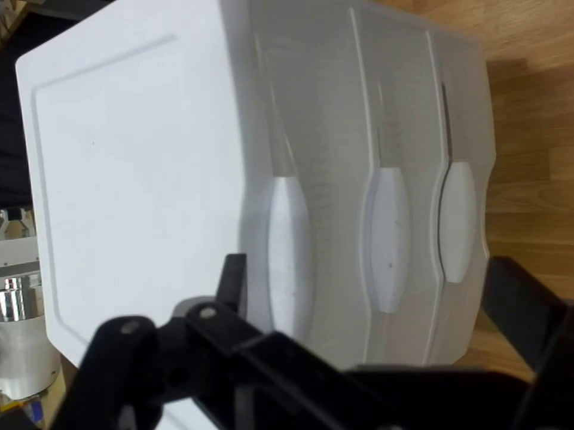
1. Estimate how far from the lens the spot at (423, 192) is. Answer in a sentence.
The spot at (423, 192) has a depth from the camera of 27.3 cm.
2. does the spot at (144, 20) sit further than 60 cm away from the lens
no
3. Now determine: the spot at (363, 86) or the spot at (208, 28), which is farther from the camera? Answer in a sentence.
Of the spot at (363, 86) and the spot at (208, 28), the one sitting further away is the spot at (363, 86).
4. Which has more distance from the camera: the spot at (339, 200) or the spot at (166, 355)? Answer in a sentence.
As for the spot at (166, 355) and the spot at (339, 200), the farther away is the spot at (339, 200).
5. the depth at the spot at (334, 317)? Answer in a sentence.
The spot at (334, 317) lies at roughly 23.0 cm from the camera.
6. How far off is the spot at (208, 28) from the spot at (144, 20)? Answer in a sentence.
As the crow flies, the spot at (144, 20) to the spot at (208, 28) is 6.5 cm.
